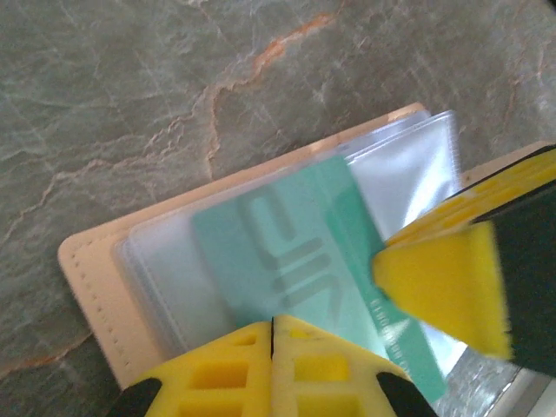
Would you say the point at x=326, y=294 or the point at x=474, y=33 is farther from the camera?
point at x=474, y=33
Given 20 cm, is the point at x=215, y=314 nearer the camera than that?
yep
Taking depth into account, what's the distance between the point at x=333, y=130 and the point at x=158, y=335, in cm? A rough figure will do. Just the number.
10
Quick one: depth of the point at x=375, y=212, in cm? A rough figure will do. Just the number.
13
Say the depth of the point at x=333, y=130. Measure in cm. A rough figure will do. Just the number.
14
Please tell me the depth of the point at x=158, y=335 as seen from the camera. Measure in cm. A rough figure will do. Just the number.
9
